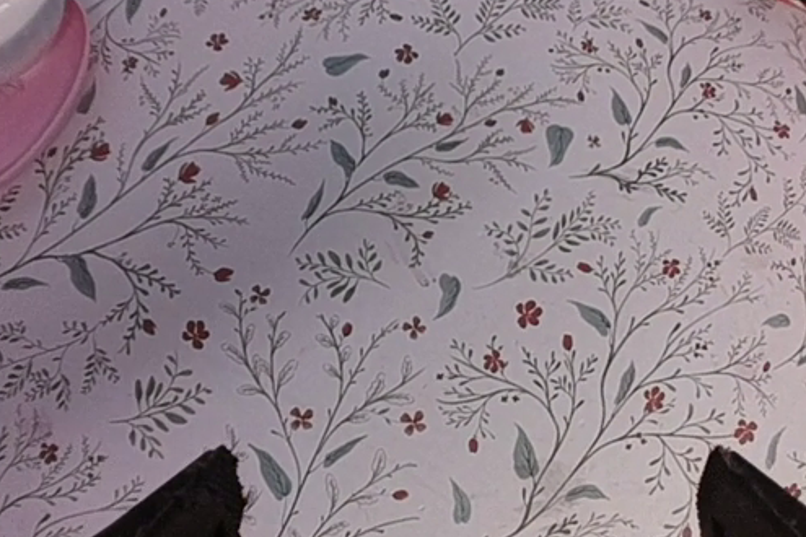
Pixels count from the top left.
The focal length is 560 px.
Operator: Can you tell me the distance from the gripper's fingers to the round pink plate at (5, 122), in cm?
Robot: Estimated at 42.7cm.
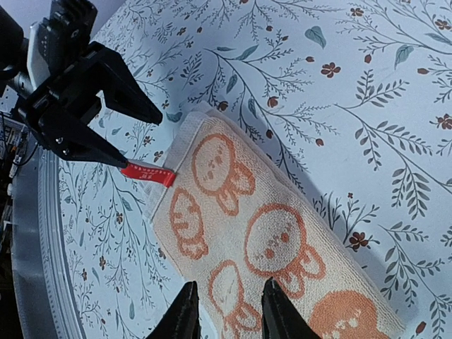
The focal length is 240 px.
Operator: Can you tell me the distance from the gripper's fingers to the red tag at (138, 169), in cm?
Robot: Estimated at 13.5cm.
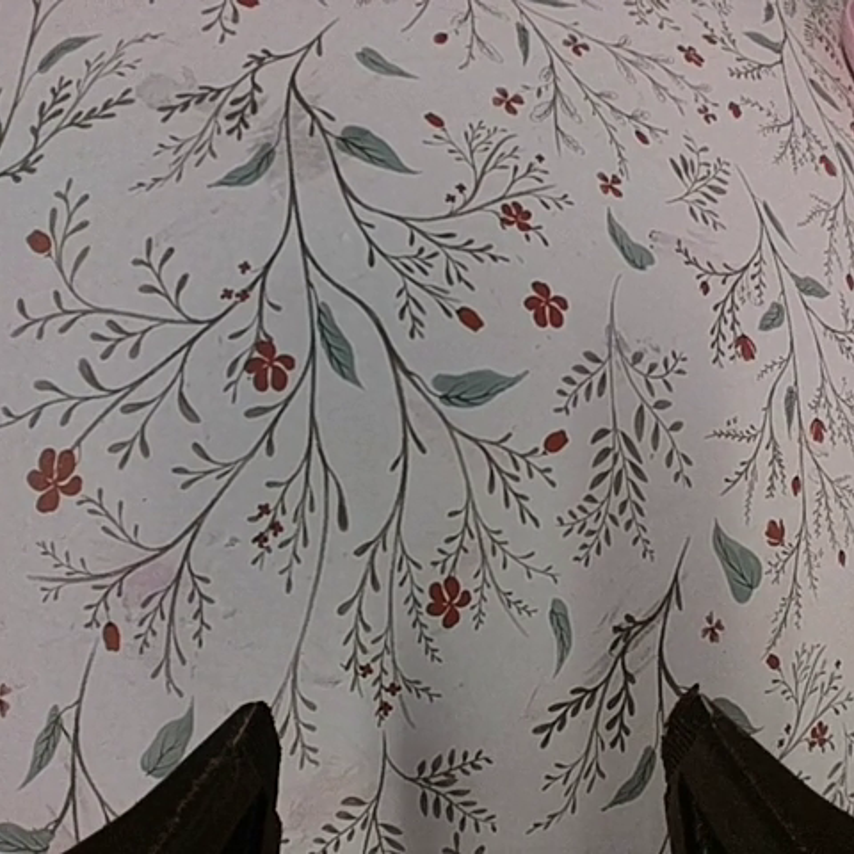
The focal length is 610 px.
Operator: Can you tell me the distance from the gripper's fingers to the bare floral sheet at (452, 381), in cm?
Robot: Estimated at 11.7cm.
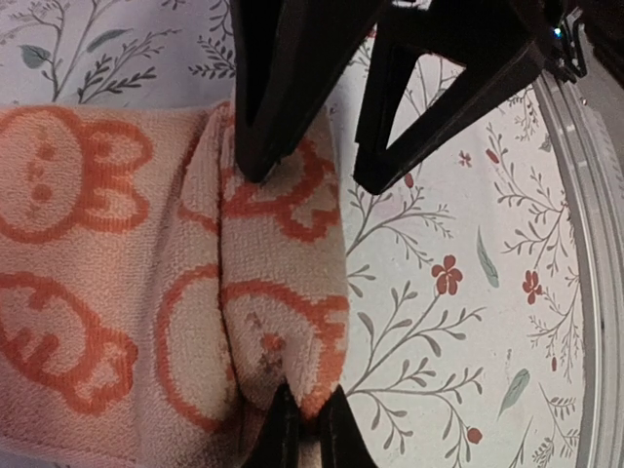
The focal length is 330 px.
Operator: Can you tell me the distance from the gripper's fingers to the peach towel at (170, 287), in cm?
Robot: Estimated at 5.4cm.
